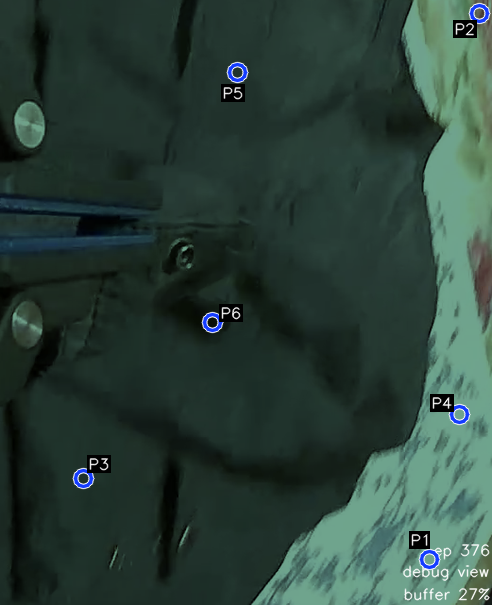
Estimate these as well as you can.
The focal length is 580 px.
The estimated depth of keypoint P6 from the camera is 0.305 meters.
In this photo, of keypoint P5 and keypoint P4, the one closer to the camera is keypoint P5.
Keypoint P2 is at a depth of 0.781 meters.
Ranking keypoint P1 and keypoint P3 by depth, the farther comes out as keypoint P1.
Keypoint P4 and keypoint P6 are 0.470 meters apart.
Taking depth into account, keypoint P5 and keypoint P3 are 0.235 meters apart.
